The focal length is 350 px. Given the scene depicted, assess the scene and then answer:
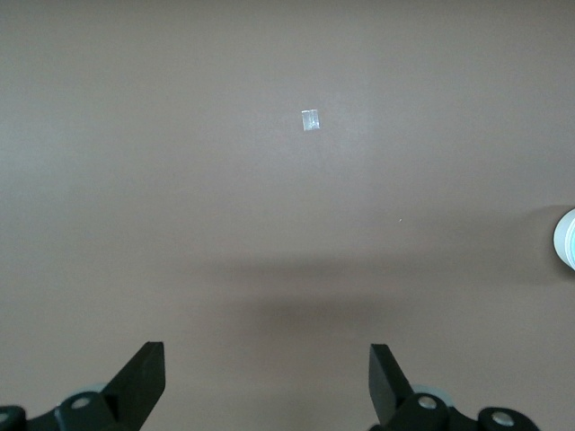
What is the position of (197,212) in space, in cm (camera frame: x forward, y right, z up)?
(56.9, -15.2, 1.2)

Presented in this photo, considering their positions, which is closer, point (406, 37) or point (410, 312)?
point (406, 37)

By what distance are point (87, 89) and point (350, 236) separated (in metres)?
0.490

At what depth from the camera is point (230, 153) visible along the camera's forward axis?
1.817 ft

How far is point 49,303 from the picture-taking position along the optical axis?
2.004ft

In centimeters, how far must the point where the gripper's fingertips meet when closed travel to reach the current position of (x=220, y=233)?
41.9

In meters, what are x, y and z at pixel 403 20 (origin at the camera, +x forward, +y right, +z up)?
(0.510, 0.168, 0.294)

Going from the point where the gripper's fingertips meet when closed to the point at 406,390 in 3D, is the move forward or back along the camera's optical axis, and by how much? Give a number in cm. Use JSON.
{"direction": "back", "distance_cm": 4.9}

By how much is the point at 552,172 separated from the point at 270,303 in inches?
18.70

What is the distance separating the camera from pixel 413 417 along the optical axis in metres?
0.097

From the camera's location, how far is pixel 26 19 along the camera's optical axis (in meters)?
0.561

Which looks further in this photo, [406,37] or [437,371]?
[437,371]

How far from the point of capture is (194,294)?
58.4cm

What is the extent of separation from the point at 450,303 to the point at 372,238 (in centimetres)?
16.1

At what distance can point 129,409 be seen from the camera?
0.389ft

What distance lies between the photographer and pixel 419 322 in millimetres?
554

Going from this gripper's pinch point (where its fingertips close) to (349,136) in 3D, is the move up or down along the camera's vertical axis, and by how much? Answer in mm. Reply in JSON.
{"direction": "up", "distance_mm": 190}

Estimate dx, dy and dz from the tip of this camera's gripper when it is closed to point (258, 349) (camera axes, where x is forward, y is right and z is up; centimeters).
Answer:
(41.9, -4.3, -15.7)

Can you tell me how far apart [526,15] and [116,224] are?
2.311 ft

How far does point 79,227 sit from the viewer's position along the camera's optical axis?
0.591m

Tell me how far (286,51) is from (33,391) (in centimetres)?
74.2

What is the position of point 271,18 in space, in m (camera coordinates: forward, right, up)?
(0.526, -0.028, 0.306)

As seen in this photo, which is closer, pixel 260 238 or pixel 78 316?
pixel 260 238

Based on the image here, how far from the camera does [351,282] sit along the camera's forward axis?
0.558 meters

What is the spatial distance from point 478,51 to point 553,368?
501 millimetres
